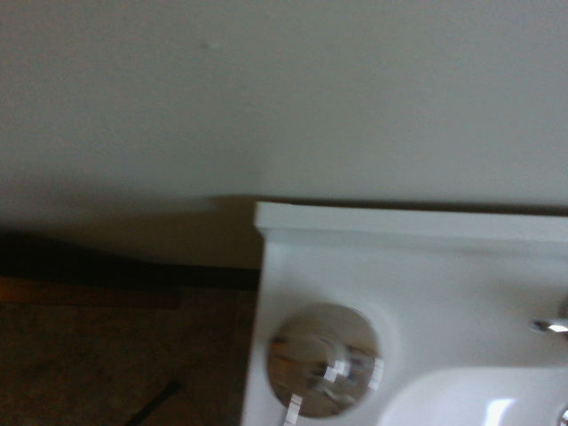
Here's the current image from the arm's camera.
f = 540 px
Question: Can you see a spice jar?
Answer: Nope.

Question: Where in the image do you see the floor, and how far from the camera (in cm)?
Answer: (107, 356), 135.4 cm

